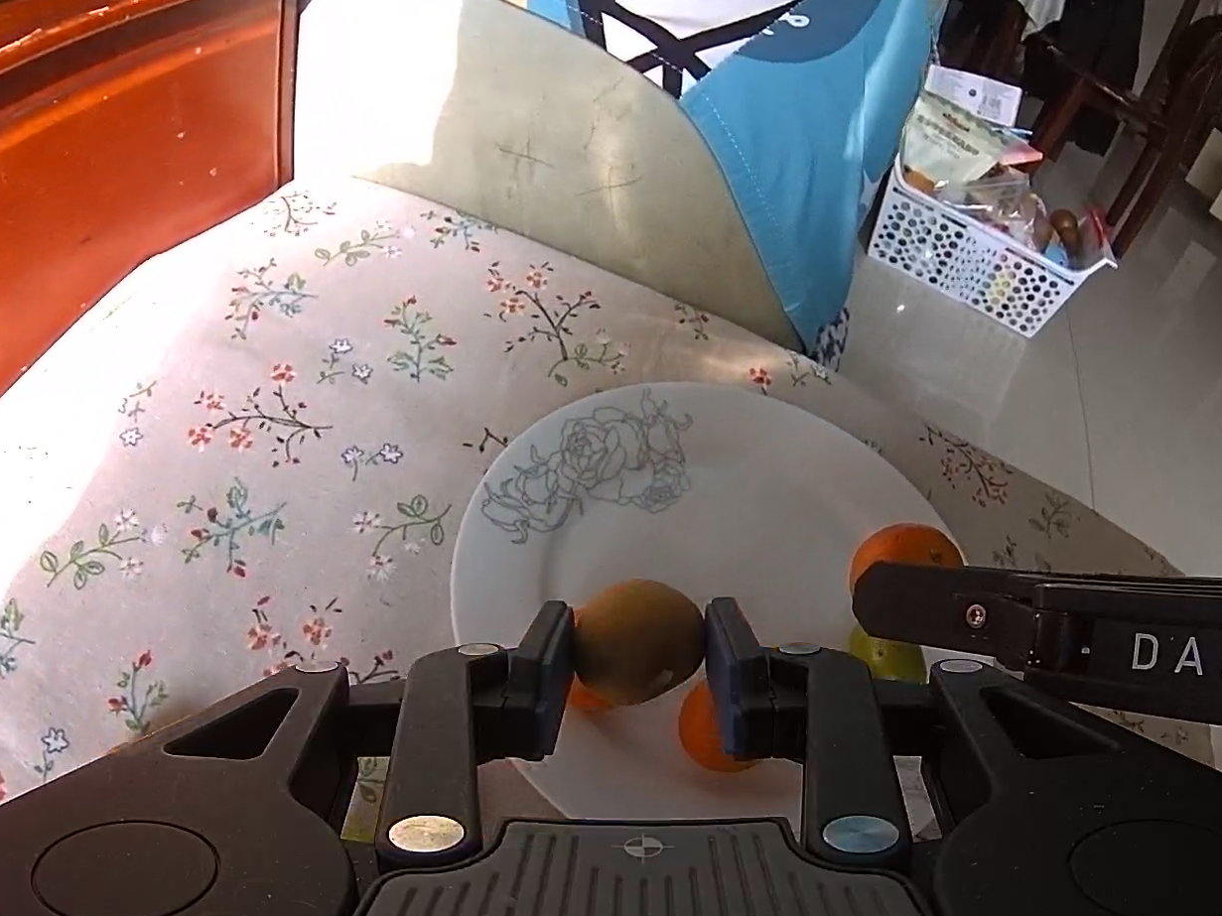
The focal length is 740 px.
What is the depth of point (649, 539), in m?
0.274
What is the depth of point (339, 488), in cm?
25.9
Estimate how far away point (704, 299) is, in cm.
36.8
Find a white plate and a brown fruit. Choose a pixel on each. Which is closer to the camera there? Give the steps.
White plate: at (707, 490), depth ≈ 29.4 cm
Brown fruit: at (641, 633), depth ≈ 13.9 cm
Comparison: 13.9 < 29.4
Answer: brown fruit
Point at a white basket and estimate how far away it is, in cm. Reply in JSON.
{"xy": [928, 239], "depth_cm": 113.7}
